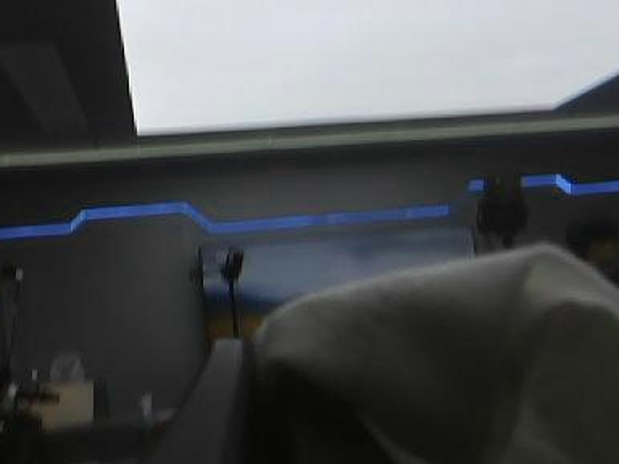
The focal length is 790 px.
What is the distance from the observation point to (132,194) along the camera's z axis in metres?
4.850

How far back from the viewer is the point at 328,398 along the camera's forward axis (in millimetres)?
99

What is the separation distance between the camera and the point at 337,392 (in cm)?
10.8

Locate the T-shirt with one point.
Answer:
[513,385]

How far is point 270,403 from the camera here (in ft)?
0.350

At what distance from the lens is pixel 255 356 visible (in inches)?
4.38

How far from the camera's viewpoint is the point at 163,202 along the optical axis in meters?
4.833

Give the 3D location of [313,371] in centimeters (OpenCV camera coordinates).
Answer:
(0.0, 1.8, 10.5)

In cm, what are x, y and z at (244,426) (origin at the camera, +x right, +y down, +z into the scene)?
(-0.8, 2.3, 9.7)

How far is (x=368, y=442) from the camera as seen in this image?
0.291 ft

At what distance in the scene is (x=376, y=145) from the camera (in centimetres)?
496.0
